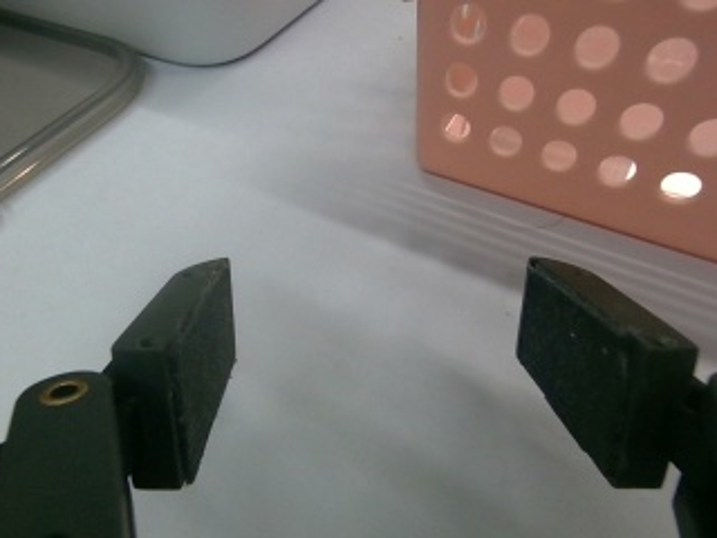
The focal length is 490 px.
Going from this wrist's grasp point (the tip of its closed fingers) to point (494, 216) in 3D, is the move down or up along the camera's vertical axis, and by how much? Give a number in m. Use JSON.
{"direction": "up", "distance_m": 0.023}

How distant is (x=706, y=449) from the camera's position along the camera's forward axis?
6.0cm

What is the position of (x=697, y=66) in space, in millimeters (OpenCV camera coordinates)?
(70, -42, 103)

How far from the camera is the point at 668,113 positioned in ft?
0.369

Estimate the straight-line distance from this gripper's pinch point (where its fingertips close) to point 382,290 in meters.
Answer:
0.024

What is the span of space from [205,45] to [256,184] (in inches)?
3.25

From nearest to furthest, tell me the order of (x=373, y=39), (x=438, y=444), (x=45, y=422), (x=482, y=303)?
(x=45, y=422)
(x=438, y=444)
(x=482, y=303)
(x=373, y=39)

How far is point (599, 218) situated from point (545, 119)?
0.115ft

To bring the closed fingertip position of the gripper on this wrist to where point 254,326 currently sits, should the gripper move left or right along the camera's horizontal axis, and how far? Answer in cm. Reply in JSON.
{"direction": "left", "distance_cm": 3.3}

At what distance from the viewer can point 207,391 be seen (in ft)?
0.248

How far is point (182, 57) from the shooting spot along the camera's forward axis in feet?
0.696

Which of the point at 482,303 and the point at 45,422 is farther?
the point at 482,303

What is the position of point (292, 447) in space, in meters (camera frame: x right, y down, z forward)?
(-0.015, 0.041, 0.111)

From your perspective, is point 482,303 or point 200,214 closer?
point 482,303

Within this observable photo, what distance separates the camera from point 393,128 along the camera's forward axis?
7.19 inches

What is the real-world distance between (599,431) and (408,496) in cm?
4.7

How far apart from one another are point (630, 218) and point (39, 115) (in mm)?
221

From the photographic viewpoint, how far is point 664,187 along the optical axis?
0.126 metres

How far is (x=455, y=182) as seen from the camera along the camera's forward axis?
0.162 metres

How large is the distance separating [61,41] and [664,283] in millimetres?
273

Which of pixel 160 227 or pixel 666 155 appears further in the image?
pixel 160 227

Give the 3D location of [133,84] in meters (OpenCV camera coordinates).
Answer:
(-0.097, -0.079, 0.204)

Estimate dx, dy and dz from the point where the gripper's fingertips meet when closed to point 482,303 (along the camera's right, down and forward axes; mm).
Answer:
(29, 3, 20)

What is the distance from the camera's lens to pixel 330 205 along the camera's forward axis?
6.25 inches

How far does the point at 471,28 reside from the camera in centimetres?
12.0

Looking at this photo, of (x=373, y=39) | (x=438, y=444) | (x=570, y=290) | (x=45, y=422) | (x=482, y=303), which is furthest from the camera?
(x=373, y=39)
